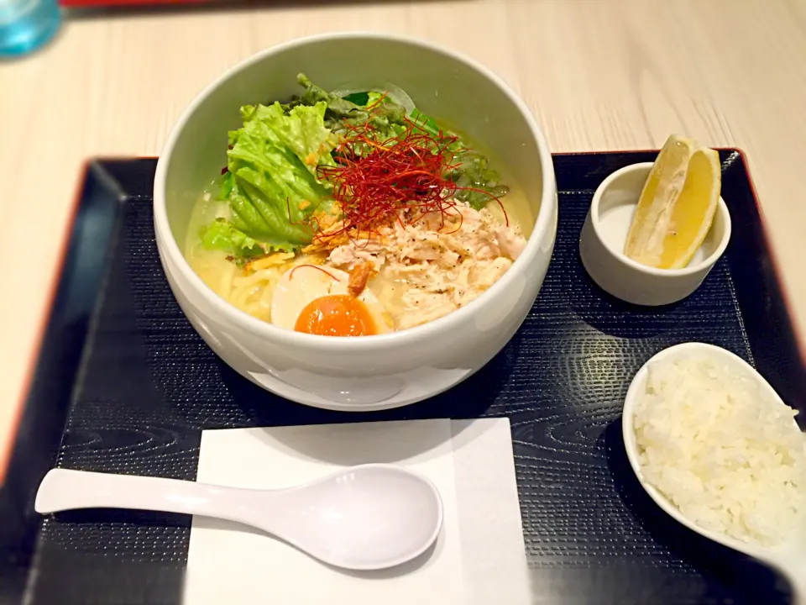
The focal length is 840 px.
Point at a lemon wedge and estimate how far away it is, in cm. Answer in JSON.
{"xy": [676, 205], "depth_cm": 43.0}
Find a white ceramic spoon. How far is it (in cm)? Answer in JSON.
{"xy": [286, 514], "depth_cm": 34.6}
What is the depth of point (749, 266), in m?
0.427
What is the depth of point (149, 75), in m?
0.557
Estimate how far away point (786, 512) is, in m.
0.342
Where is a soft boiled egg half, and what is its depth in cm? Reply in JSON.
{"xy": [326, 304], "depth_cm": 36.6}
